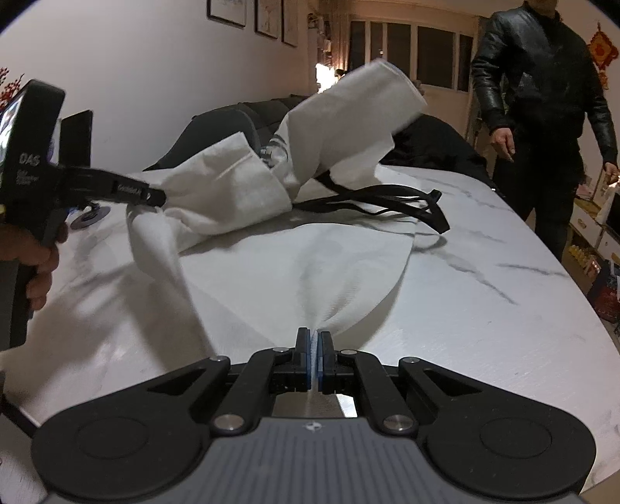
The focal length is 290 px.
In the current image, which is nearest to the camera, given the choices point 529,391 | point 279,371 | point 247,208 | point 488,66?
point 279,371

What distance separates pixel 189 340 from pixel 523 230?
45.1cm

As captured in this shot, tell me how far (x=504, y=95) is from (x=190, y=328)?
3.940 feet

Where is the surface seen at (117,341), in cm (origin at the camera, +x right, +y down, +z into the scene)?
(-16.4, 6.1, 19.6)

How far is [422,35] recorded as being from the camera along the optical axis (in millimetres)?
3426

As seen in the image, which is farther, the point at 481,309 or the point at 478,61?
the point at 478,61

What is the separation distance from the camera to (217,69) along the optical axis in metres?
1.396

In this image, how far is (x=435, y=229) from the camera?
318 mm

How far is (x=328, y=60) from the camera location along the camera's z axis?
3743 millimetres

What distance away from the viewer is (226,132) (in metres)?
1.125

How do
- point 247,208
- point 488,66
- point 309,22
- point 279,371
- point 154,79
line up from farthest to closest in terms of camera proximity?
1. point 309,22
2. point 154,79
3. point 488,66
4. point 247,208
5. point 279,371

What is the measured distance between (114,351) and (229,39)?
6.635 feet

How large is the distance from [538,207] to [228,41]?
6.508ft

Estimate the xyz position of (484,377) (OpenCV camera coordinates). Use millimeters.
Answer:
(122, 77, 168)

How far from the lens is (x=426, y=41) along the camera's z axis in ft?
11.395

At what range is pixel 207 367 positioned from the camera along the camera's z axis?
84mm

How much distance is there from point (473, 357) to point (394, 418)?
0.165 m

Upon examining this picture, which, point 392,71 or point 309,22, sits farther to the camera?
point 309,22

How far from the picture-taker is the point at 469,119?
3.896m

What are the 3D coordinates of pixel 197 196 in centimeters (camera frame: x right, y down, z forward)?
(-12.1, -7.6, 27.7)

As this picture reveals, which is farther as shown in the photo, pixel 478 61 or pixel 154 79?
pixel 154 79

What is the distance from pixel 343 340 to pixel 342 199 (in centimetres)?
19.4

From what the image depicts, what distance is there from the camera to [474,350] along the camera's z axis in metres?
0.189
